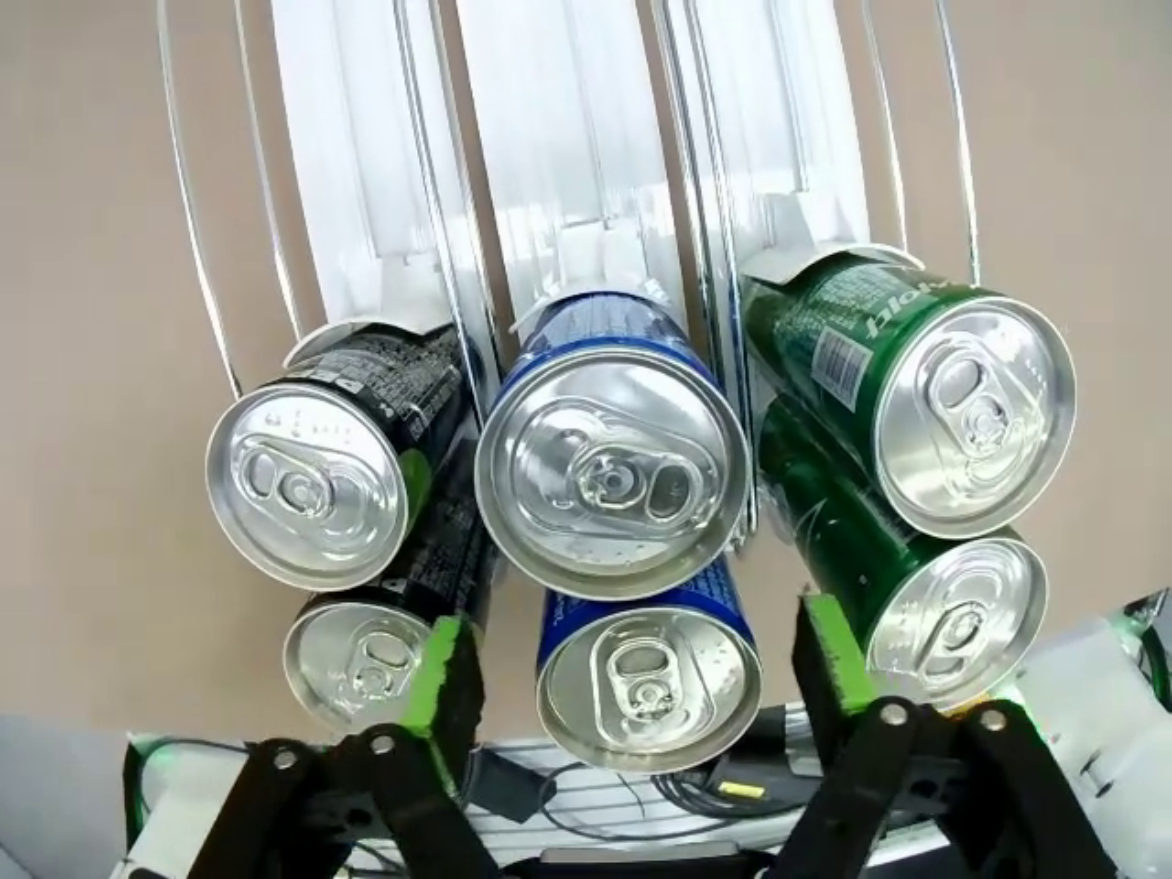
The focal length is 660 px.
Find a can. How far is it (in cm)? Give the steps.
Location: (649, 682)
Endpoints: (537, 695), (756, 653)
Apparent size = sqrt((756 - 537)**2 + (695 - 653)**2) = 223 px
Real size ~ 4.9 cm
Depth = focal length * real size / apparent size = 660 * 4.9 / 223 = 14.5 cm
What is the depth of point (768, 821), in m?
0.561
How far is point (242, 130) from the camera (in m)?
0.224
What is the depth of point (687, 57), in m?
0.211
